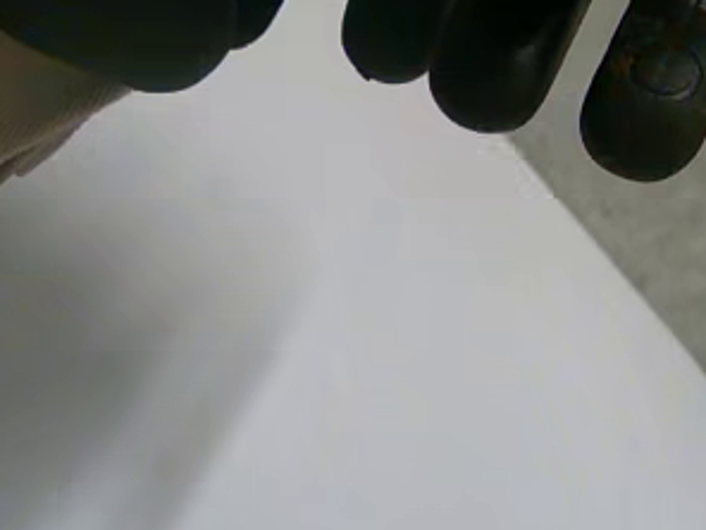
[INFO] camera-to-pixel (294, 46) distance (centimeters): 45.0
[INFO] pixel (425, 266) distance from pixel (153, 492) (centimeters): 20.7
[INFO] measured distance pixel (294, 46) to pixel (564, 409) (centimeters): 21.2
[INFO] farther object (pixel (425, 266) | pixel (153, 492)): pixel (425, 266)
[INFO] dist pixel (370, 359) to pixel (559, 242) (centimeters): 26.6
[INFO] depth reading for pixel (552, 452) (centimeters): 40.5
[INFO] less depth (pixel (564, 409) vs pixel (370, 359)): pixel (370, 359)
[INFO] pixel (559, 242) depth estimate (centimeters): 57.3
